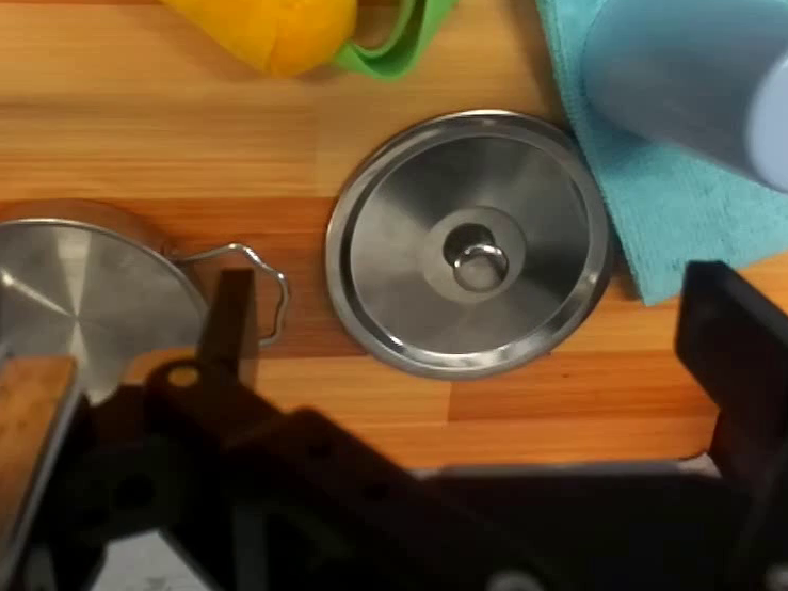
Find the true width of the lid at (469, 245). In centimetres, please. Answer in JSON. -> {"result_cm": 9.2}
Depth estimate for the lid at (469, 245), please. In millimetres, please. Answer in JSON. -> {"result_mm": 255}
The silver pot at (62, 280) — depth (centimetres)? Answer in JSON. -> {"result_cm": 25.0}
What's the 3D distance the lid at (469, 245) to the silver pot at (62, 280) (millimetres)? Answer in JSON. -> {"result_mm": 131}
